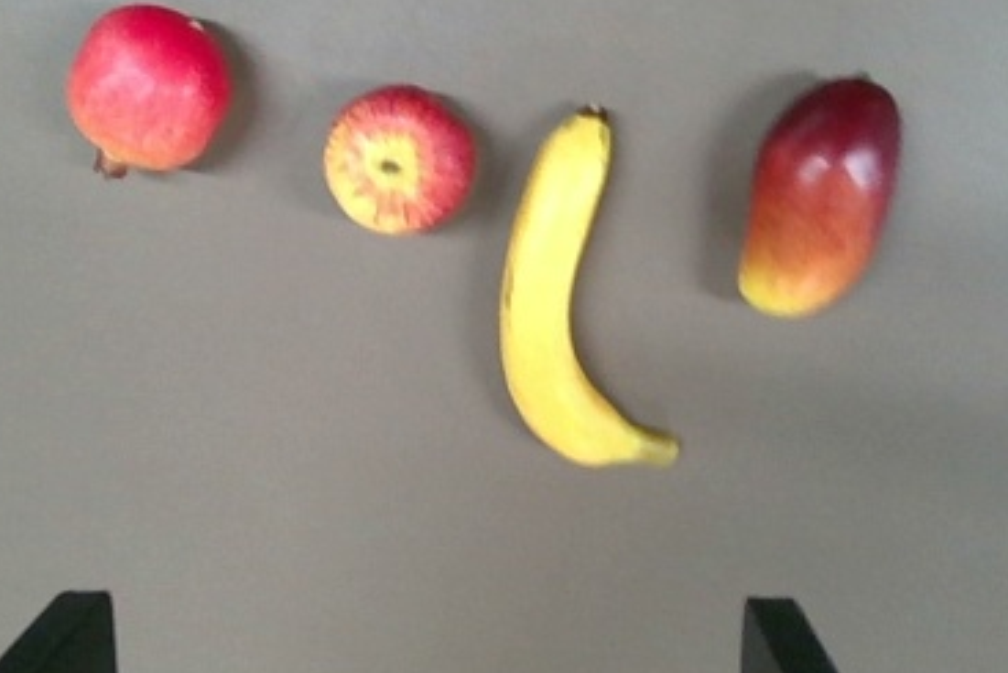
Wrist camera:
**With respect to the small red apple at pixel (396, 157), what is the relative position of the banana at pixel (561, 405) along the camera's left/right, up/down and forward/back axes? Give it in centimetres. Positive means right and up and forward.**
8.0, -12.2, 4.6

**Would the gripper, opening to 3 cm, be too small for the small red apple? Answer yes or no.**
Yes.

